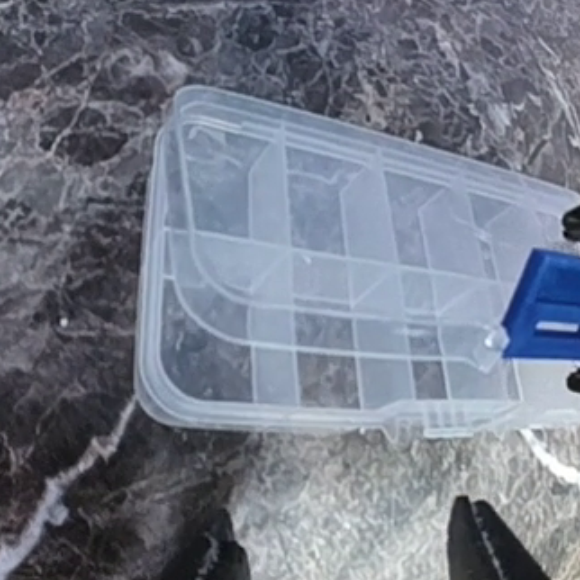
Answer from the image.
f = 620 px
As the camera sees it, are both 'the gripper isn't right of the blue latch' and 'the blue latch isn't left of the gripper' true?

yes

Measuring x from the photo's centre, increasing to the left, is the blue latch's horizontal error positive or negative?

negative

